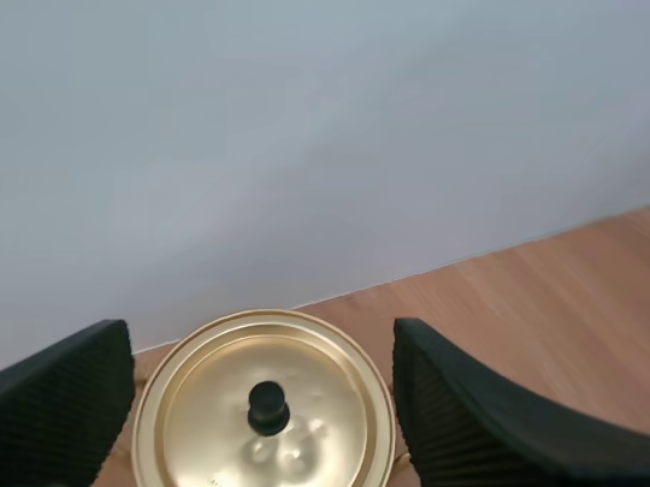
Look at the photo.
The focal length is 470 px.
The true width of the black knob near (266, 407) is 2.5 centimetres.
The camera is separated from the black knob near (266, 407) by 28.8 centimetres.
